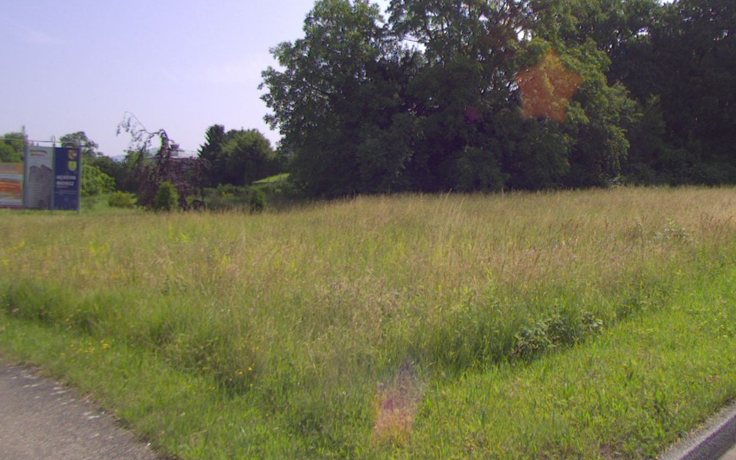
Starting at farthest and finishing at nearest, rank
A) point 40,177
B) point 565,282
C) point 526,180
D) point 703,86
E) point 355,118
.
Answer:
point 703,86, point 355,118, point 526,180, point 40,177, point 565,282

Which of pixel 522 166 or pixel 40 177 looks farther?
pixel 522 166

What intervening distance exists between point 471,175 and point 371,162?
22.1 feet

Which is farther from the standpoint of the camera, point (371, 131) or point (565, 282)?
point (371, 131)

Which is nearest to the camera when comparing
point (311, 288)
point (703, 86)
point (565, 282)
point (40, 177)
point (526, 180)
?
point (565, 282)

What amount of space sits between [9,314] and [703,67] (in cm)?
6716

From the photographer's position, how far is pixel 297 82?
46.7m

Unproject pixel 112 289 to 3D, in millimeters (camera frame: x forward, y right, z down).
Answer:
(7242, -2853, 629)

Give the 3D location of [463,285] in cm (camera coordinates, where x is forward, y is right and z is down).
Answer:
(671, 107, 59)

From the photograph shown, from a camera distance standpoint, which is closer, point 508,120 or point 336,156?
point 508,120

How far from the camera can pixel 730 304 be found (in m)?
7.20

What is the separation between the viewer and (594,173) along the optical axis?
164ft

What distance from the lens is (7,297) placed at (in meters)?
7.78

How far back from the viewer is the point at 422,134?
41476mm

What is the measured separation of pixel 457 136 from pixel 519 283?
44080 mm

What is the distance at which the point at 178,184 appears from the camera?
40.4 meters

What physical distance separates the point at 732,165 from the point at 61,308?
2494 inches

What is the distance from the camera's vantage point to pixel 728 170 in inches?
2214

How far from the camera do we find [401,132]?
41567 millimetres

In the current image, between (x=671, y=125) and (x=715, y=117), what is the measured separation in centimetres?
449

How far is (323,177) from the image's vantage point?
4552cm

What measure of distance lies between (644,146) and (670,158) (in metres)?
4.40

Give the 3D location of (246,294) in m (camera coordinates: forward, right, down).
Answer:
(6.98, -1.32, 0.68)
